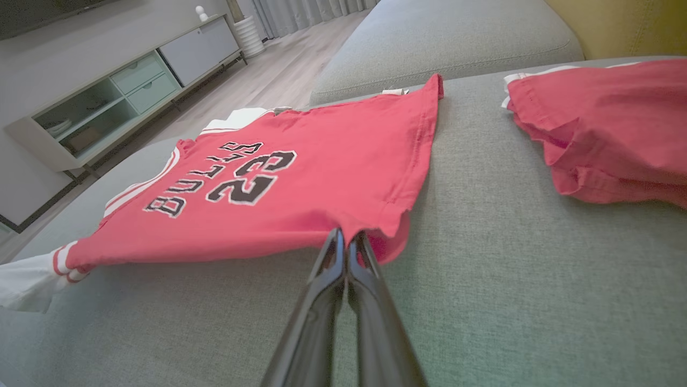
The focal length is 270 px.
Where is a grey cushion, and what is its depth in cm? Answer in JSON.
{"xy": [454, 38], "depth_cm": 51.2}
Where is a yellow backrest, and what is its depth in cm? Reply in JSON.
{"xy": [621, 27], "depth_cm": 37.3}
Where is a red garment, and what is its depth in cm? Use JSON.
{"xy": [604, 114], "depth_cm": 16.4}
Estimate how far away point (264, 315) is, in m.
0.19
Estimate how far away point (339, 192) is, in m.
0.21
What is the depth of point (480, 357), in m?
0.14
